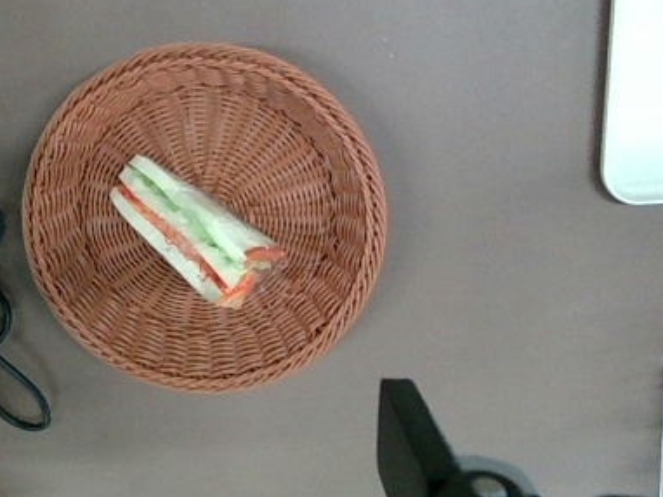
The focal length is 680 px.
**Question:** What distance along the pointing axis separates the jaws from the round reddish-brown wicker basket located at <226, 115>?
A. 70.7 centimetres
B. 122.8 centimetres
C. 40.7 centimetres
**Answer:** C

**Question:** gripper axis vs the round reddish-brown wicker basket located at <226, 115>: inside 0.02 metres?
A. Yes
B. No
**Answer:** B

